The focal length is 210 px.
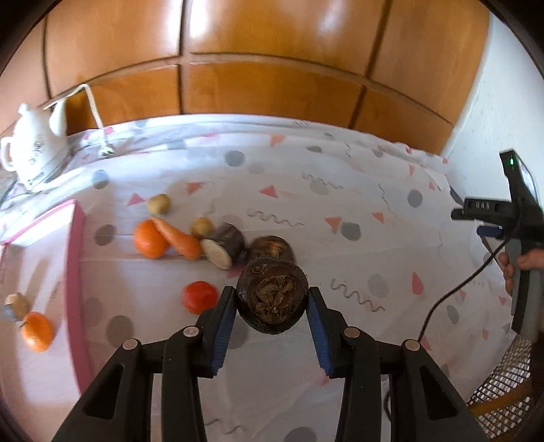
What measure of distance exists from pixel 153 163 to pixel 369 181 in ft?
1.12

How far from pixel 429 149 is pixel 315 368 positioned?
69.0 centimetres

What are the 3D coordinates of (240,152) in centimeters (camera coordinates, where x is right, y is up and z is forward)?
(-4.8, 13.3, 30.8)

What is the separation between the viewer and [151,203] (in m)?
0.21

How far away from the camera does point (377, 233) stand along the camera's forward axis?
26.1 centimetres

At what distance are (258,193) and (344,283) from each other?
158 millimetres

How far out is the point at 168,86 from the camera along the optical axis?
0.988 feet

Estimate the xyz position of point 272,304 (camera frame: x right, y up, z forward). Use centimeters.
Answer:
(0.1, -3.4, 10.0)

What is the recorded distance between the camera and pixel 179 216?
230mm

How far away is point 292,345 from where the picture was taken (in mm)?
160

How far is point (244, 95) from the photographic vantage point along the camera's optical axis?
0.35 metres

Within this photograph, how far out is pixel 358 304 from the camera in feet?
0.64

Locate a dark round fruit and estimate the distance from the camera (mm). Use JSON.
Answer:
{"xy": [272, 301], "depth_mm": 100}

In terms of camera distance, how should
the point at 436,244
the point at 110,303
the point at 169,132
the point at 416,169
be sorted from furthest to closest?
1. the point at 416,169
2. the point at 169,132
3. the point at 436,244
4. the point at 110,303

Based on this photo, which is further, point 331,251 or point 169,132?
point 169,132

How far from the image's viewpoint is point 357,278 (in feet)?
0.70

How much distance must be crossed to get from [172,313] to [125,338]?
5.3cm

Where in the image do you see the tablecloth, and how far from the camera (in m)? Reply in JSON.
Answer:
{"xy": [340, 238], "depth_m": 0.247}

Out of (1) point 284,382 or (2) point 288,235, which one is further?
(2) point 288,235
